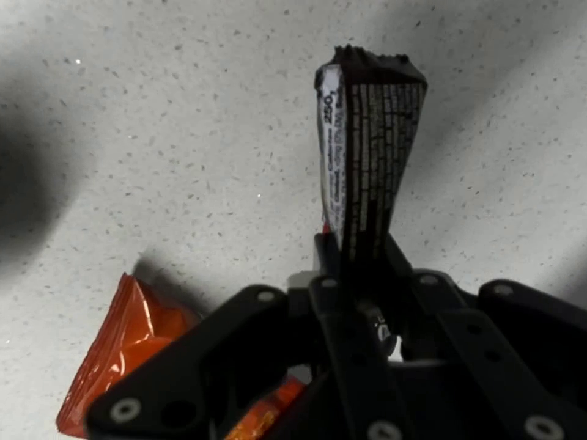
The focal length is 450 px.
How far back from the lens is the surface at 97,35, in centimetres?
~19.3 centimetres.
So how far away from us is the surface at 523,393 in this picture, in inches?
~3.1 inches.
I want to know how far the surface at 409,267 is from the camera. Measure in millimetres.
~139 millimetres.
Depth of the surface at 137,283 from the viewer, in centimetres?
~23.8 centimetres.
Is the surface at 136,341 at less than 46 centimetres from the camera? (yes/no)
Yes.
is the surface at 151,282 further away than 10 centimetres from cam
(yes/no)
Yes.
